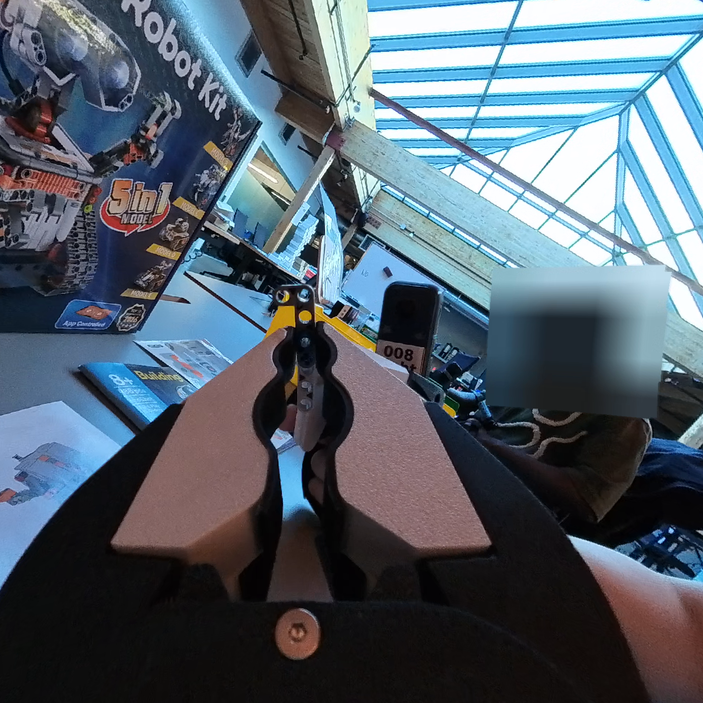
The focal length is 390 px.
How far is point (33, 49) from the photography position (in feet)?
0.521

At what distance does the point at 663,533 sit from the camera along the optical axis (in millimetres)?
4384

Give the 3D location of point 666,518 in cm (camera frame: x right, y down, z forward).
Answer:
(79.7, 43.7, 108.1)

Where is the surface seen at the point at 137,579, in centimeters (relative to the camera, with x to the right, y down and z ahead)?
(-3.4, 3.6, 5.5)

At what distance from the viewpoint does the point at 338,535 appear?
77 millimetres

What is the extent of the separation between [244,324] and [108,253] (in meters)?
0.437

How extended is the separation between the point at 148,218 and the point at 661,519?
53.76 inches

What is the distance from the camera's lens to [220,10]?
438.8 centimetres

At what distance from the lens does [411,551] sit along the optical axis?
2.52 inches

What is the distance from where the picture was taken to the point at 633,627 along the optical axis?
269mm

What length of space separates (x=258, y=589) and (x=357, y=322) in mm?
1325

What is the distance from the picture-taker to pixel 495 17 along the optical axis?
4.849m

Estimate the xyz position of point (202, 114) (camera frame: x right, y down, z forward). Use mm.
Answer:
(-106, -164, 266)

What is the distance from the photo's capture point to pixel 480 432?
45.35 inches

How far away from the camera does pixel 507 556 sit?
0.065m

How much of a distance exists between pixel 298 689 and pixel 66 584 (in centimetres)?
3.9
